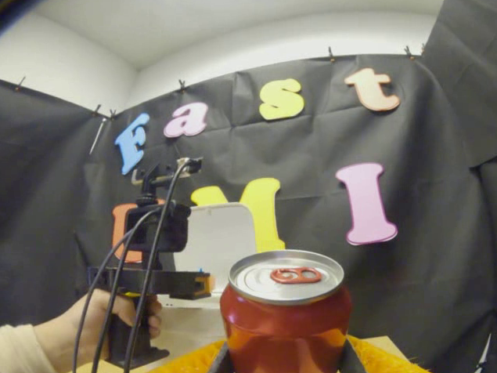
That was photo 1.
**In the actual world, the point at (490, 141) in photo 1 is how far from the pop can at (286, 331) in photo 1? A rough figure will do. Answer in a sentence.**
The estimated distance from the pop can at (286, 331) in photo 1 to the point at (490, 141) in photo 1 is 83 cm.

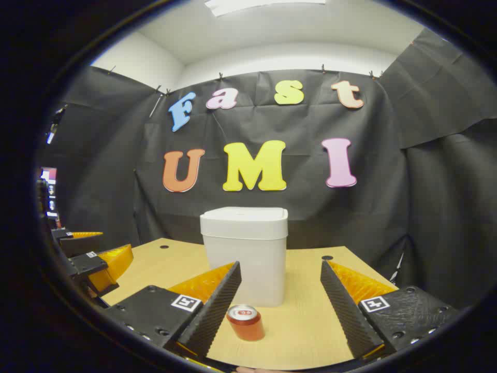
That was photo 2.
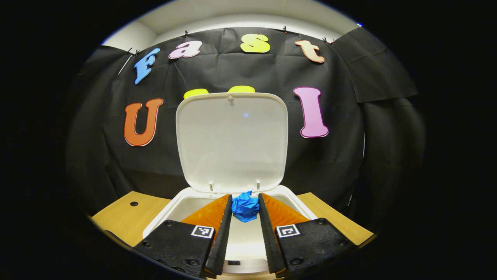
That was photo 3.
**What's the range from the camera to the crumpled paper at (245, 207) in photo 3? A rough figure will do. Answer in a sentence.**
Looking through the camera, the crumpled paper at (245, 207) in photo 3 is about 11 cm away.

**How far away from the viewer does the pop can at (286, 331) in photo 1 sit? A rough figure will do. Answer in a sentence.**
The pop can at (286, 331) in photo 1 is at a depth of 8 cm.

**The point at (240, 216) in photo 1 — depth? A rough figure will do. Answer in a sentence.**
Relative to the camera, the point at (240, 216) in photo 1 sits at a depth of 49 cm.

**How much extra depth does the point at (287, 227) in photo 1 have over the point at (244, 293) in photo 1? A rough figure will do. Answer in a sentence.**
The range offset of the point at (287, 227) in photo 1 beyond the point at (244, 293) in photo 1 is 73 cm.

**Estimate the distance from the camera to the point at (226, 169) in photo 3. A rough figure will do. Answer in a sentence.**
The depth of the point at (226, 169) in photo 3 is 21 cm.

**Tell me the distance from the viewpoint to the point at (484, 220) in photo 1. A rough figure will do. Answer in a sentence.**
In camera coordinates, the point at (484, 220) in photo 1 has a depth of 52 cm.

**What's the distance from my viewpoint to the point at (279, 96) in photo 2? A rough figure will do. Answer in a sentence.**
From where the picture was taken, the point at (279, 96) in photo 2 is about 94 cm away.

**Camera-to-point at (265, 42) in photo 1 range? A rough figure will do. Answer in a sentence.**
The camera is separated from the point at (265, 42) in photo 1 by 137 cm.

